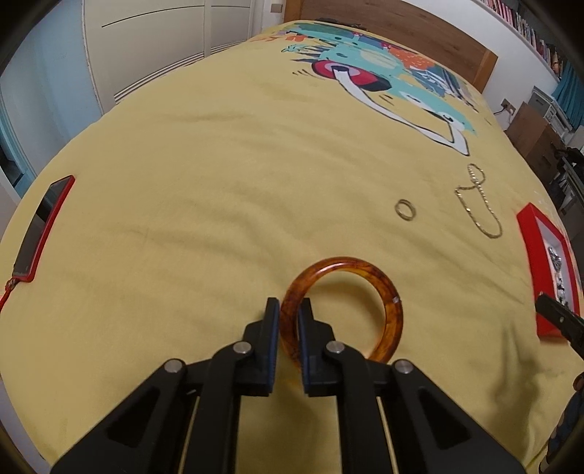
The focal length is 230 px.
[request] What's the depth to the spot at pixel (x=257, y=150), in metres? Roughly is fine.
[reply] I'd say 0.20 m.
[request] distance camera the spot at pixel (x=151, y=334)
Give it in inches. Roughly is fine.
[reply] Roughly 5 in from the viewpoint.
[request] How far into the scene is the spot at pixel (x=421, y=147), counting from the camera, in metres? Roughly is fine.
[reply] That's 0.24 m.
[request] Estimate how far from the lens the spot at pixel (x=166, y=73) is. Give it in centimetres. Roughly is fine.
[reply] The spot at pixel (x=166, y=73) sits about 39 cm away.
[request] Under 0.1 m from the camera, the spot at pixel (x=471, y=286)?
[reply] no
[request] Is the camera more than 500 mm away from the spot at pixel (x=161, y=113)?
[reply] no
